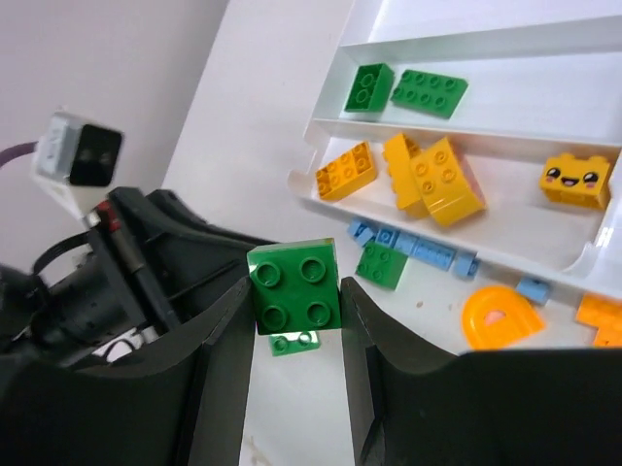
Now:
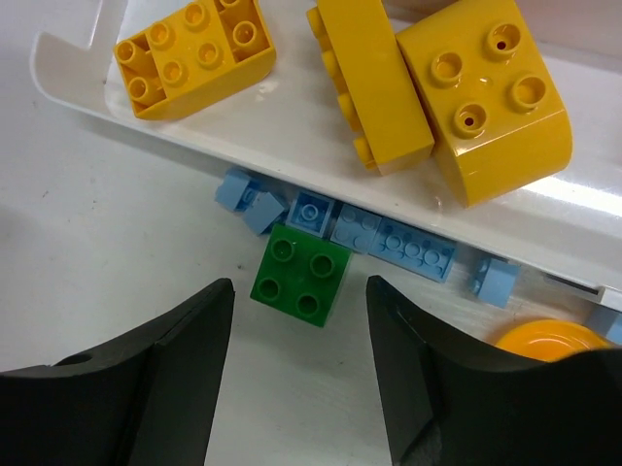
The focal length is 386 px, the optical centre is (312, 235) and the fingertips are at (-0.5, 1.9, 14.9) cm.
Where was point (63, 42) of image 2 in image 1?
[298, 173]
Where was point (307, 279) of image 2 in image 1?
[377, 263]
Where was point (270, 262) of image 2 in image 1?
[363, 256]
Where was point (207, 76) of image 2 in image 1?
[347, 180]
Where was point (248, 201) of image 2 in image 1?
[360, 233]
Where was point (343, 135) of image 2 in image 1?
[397, 201]
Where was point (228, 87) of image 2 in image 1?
[357, 184]
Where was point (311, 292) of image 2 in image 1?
[378, 268]
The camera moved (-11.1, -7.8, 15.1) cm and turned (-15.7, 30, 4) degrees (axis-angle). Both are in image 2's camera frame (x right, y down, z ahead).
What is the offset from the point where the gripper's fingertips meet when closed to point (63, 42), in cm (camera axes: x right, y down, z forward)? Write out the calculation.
Match in image 1: (298, 173)
Lens distortion: small, but there's too little parallax to triangulate reliably
Depth ~ 15.3 cm
Right of the camera ~ -10.0 cm
Down from the camera ~ -7.8 cm
From the fingertips = (right, down, depth) - fingertips = (-10.0, -7.8, 15.3) - (-0.5, 1.9, 14.9) = (-9.5, -9.7, 0.4) cm
Would closing now pinch that exact spot? no
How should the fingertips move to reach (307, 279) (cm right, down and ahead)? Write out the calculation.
Match in image 1: (377, 263)
Lens distortion: small
Corrected for the turn = (377, 263) rotated by (15.7, -30, -4) degrees = (164, 155)
Disparity in x = 164 - 307 = -143 px
Pixels from centre = 164 - 312 = -148 px
Depth = (focal length * move right - pixels from centre * move ahead) / disparity = (386 * (-11.1) - (-148) * 15.1) / (-143) = (-4284.6 - (-2234.8)) / (-143) = -2049.8 / (-143) = 14.3 cm
Right of the camera = (x - centre x) * depth / focal length = (307 - 312) * 14.3 / 386 = -0.2 cm
Down from the camera = (y - centre y) * depth / focal length = (279 - 235) * 14.3 / 386 = 1.6 cm
From the fingertips = (right, down, depth) - fingertips = (-0.2, 1.6, 14.3) - (-0.5, 1.9, 14.9) = (0.3, -0.3, -0.6) cm
Would closing now pinch that exact spot? yes
